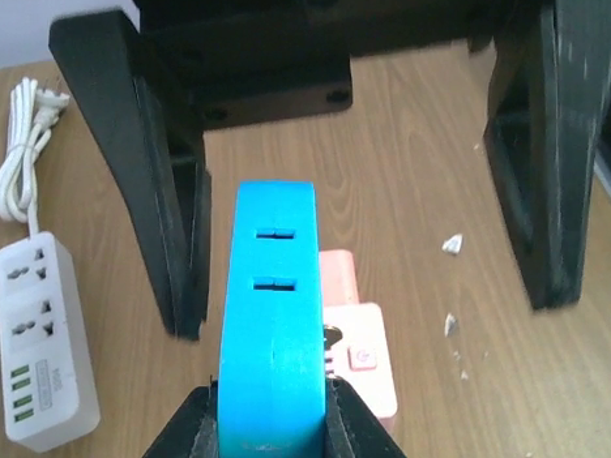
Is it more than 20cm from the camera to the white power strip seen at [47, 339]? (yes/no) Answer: Yes
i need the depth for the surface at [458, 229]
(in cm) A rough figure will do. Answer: It's roughly 39cm from the lens.
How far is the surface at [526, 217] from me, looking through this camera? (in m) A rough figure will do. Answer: Approximately 0.13m.
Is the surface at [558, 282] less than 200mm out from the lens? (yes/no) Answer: Yes
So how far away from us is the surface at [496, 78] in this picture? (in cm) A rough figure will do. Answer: 15cm from the camera.
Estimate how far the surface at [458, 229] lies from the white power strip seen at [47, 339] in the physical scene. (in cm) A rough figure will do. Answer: Estimated: 30cm.
